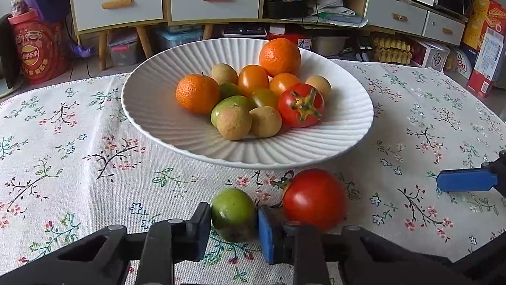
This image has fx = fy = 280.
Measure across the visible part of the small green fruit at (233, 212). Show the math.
Actual size ≈ 3.1 cm
Opposite edges: (233, 187), (235, 242)
Size in the image = √((235 − 233)² + (242 − 187)²) = 55 px
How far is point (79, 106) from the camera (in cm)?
26.4
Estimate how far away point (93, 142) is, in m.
0.21
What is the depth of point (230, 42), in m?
0.30
